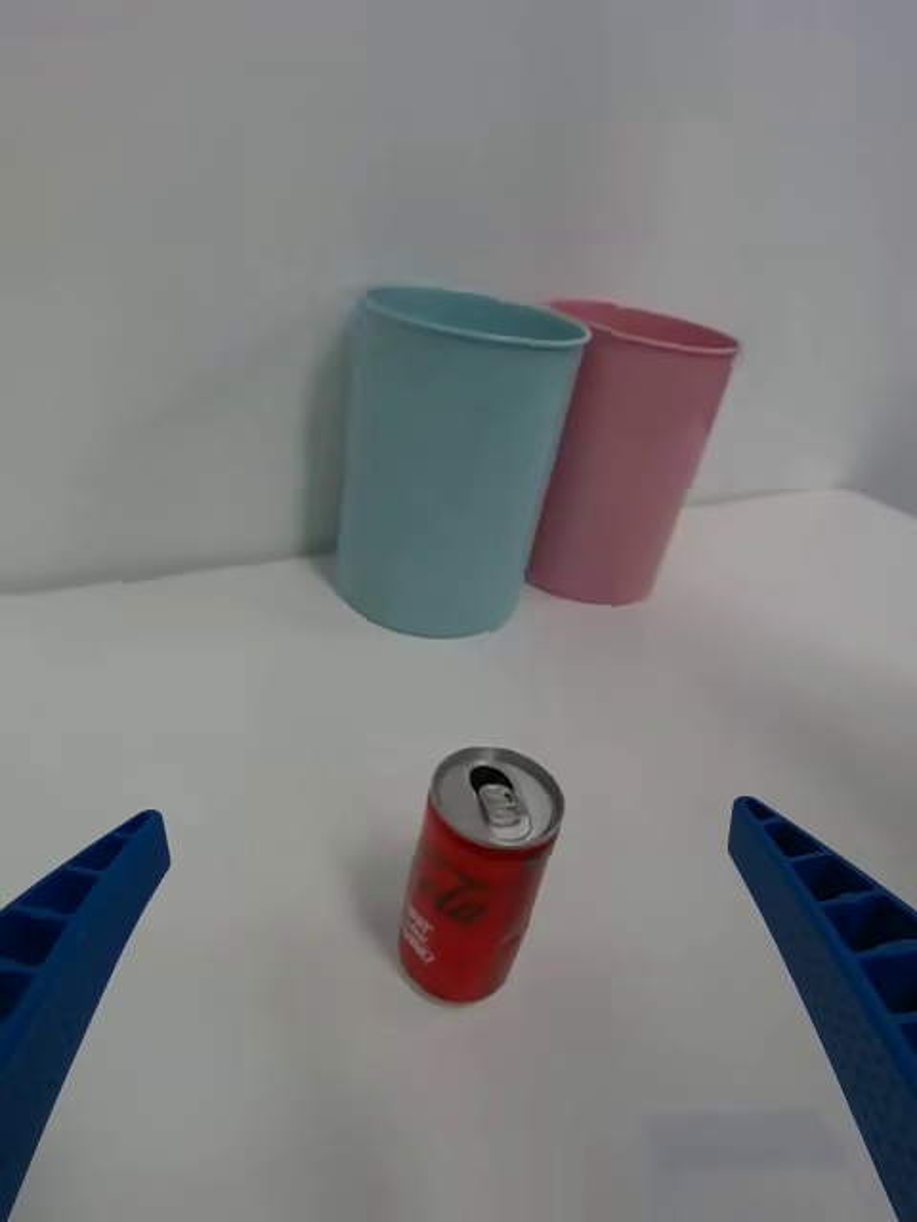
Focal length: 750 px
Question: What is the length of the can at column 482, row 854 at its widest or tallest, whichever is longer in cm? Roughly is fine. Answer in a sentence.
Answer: I make the can at column 482, row 854 about 11 cm.

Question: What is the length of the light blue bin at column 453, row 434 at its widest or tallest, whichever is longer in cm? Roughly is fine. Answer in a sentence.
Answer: I make the light blue bin at column 453, row 434 about 26 cm.

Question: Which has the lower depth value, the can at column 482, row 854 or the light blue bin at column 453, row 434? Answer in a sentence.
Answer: The can is in front.

